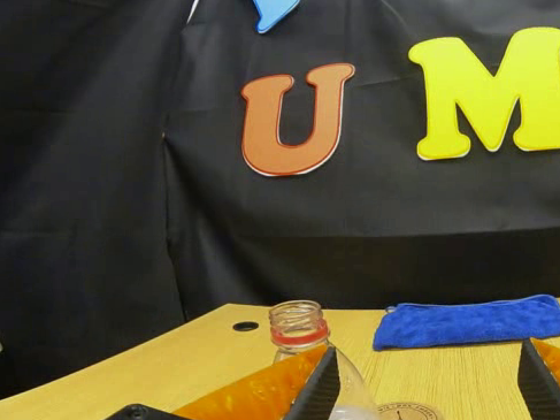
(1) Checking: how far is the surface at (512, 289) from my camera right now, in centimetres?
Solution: Close to 57.6cm.
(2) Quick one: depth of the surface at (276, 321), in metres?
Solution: About 0.173m.
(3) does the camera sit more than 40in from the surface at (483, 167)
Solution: No
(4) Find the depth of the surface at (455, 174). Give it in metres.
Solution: Somewhere near 0.617m.
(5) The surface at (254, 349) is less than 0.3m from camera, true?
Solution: No
